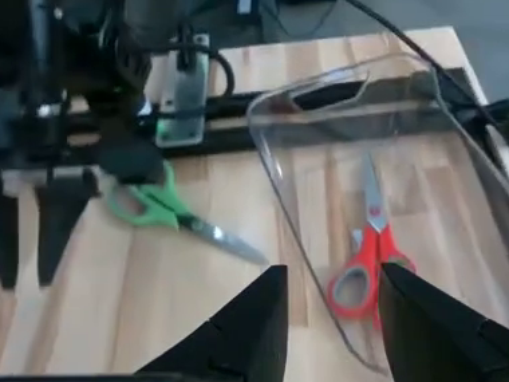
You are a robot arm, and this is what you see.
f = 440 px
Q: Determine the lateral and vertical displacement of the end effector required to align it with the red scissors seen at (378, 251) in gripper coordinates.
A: right: 5.7 centimeters, down: 11.0 centimeters
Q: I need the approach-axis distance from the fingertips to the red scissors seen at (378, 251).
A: approximately 25.3 centimeters
